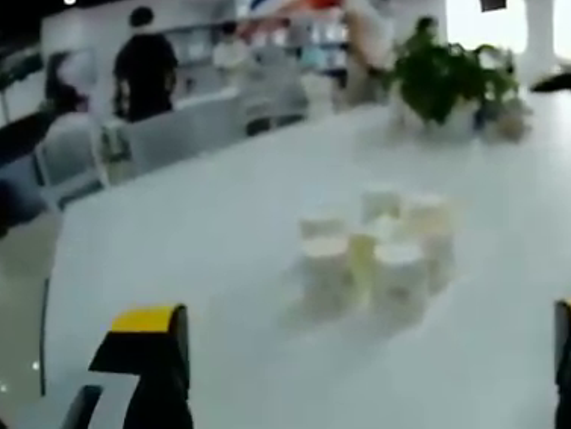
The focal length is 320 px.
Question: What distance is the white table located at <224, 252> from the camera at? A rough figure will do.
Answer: 0.5 metres

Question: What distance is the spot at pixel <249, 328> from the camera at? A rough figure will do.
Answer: 0.4 metres

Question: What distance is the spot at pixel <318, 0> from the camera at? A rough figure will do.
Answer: 4.7 metres

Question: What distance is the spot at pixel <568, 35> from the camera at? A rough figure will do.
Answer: 2.6 metres

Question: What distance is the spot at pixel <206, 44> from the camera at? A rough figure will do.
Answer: 4.4 metres

